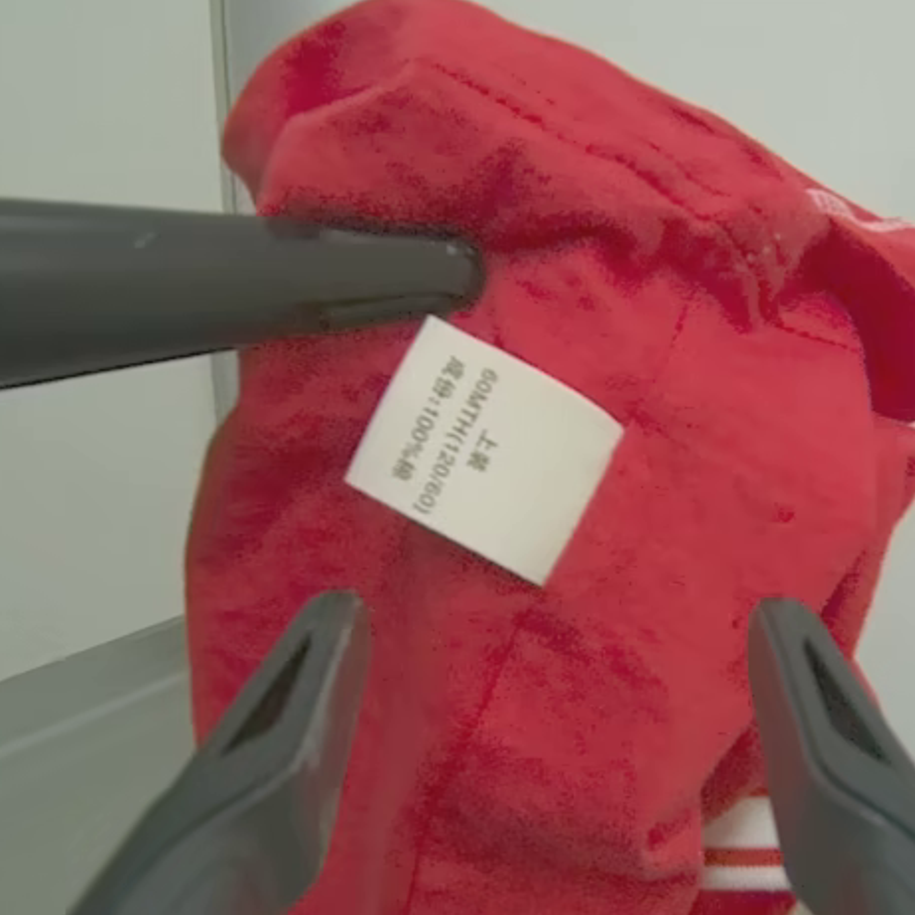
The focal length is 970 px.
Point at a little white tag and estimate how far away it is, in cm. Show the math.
Location: (489, 443)
Opposite edges: (383, 395), (588, 503)
Span in the image = √((588 − 383)² + (503 − 395)²) = 232 px
Actual span ≈ 3.1 cm
Depth = focal length × actual span ÷ span in the image = 970 × 3.1 ÷ 232 = 13.0 cm
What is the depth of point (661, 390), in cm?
13.6
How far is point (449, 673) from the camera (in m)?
0.129
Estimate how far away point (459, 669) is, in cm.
12.9
